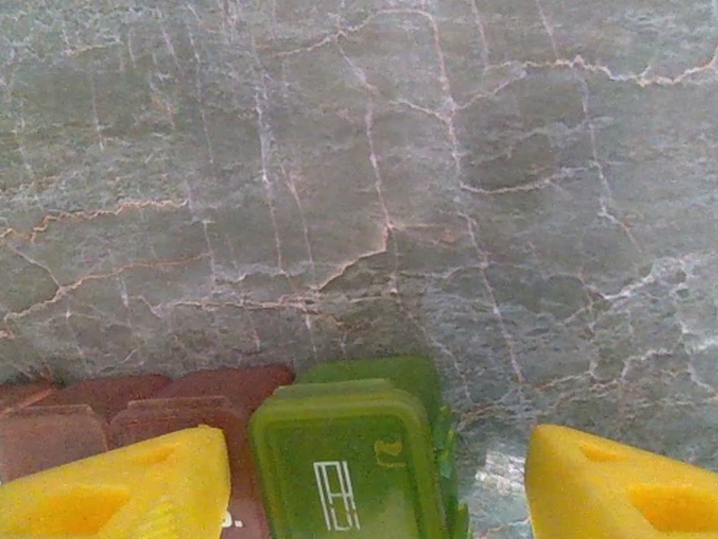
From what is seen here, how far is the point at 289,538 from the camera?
0.092m

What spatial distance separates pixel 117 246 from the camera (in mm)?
121

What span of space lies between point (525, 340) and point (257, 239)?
0.176 feet

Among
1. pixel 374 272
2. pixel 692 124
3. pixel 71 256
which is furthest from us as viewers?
pixel 71 256

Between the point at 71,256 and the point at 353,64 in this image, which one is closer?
the point at 353,64

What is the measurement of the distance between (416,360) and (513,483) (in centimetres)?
3.0

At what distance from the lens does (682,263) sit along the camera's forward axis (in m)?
0.089

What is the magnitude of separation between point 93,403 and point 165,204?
0.040 meters

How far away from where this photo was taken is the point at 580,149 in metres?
0.090

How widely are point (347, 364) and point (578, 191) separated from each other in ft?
0.169

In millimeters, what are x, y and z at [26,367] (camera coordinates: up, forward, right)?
(-23, 136, -78)

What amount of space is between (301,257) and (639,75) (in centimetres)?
6.6

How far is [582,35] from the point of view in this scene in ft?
0.282

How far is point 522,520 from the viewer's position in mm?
109

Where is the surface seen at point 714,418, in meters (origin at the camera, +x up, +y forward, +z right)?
(-0.025, 0.093, 0.059)

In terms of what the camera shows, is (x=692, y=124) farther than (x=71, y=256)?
No

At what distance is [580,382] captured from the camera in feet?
0.322

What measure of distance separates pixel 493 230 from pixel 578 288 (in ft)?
0.057

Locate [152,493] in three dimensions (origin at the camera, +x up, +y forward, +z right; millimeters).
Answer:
(-27, 70, -25)

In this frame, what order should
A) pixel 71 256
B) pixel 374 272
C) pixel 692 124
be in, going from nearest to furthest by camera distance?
pixel 692 124, pixel 374 272, pixel 71 256

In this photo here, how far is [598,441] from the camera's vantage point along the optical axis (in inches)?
3.26

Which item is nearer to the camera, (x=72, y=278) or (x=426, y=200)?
(x=426, y=200)

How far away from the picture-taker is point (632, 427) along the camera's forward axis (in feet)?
0.319
